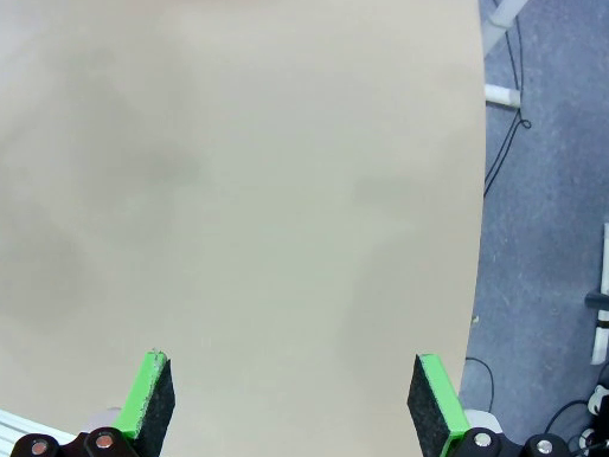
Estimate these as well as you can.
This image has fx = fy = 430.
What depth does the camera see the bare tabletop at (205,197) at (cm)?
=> The bare tabletop at (205,197) sits about 41.7 centimetres away.
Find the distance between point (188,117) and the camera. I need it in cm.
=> I'd say 42.4 centimetres.
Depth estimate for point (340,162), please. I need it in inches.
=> 16.5 inches from the camera.
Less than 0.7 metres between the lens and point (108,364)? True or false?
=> True.
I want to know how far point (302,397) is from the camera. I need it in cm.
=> Around 40.1 centimetres.
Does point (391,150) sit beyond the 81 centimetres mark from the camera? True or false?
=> False.
